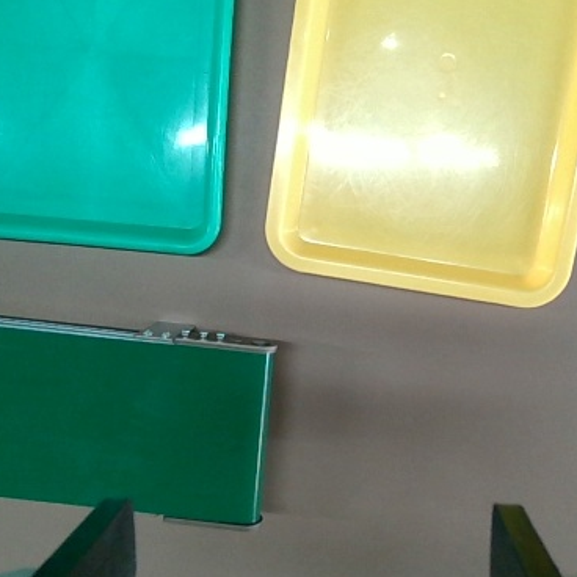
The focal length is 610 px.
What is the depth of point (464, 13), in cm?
51.6
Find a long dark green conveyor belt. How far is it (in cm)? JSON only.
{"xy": [57, 413], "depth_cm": 49.9}
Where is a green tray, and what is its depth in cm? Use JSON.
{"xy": [88, 74], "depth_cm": 53.0}
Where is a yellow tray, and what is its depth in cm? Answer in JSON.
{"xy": [449, 107], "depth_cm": 52.7}
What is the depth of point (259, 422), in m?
0.50
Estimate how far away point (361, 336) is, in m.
0.56
